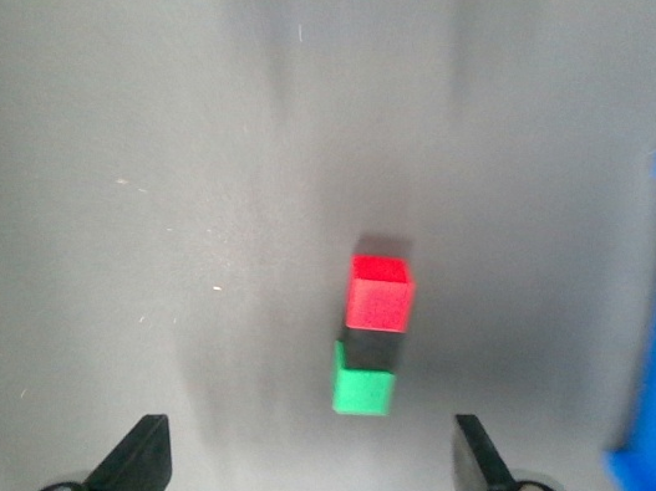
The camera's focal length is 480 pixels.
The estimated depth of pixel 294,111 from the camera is 27.7 cm.
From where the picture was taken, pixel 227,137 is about 28.0 cm away.
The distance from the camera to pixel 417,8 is 26.0 cm.
